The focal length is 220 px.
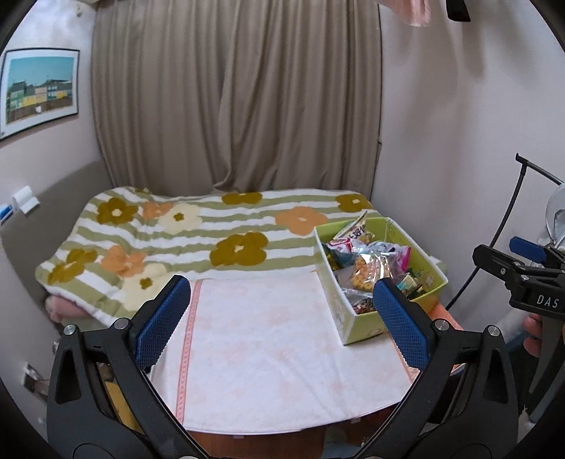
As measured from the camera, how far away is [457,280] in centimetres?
77.2

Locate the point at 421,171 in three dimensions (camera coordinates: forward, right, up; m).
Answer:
(1.052, 0.801, 0.265)

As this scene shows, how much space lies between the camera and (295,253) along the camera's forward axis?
0.986m

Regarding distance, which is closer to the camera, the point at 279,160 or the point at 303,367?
the point at 303,367

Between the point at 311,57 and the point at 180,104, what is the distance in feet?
3.189

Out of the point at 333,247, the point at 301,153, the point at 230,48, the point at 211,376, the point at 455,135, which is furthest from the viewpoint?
the point at 301,153

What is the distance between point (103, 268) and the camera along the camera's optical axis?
682mm

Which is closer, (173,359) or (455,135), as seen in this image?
(173,359)

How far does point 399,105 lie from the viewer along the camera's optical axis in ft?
3.769

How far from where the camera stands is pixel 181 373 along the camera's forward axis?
325 millimetres

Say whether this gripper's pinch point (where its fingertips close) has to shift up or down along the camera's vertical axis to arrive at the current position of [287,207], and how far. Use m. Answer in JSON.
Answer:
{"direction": "up", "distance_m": 0.093}

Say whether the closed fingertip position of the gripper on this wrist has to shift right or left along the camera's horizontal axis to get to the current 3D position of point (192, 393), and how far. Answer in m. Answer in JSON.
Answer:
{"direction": "left", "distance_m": 0.176}

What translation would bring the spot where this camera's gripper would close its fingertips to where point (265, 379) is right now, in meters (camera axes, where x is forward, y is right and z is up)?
(0.207, -0.035, -0.282)

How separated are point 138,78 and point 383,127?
73.57 inches

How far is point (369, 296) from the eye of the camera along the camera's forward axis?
1.327 feet

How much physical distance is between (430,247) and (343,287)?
89.4 cm

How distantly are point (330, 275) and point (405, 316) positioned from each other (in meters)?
0.384

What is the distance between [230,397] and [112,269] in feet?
2.568

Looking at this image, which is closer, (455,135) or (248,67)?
(455,135)

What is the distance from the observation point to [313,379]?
13.19 inches

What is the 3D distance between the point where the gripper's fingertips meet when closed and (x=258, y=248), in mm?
889

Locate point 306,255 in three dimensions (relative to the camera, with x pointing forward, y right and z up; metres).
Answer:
(0.974, 0.108, -0.173)

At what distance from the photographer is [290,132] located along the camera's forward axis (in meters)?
1.442

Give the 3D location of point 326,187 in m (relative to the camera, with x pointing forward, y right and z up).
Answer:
(1.737, 0.355, 0.245)

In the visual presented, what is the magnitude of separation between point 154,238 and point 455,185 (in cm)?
157.6

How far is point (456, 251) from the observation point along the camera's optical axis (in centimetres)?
79.9

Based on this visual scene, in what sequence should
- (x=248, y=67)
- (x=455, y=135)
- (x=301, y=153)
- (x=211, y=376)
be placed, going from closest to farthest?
(x=211, y=376) → (x=455, y=135) → (x=248, y=67) → (x=301, y=153)
